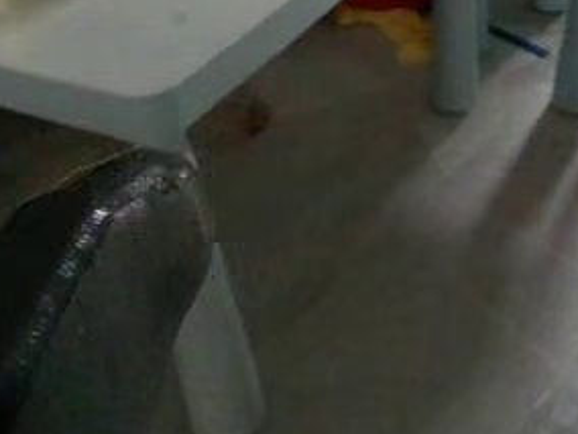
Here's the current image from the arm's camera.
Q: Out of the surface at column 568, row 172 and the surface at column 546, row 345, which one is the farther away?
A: surface at column 568, row 172
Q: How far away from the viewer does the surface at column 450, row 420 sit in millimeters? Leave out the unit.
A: 932
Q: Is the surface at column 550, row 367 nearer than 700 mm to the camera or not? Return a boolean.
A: False
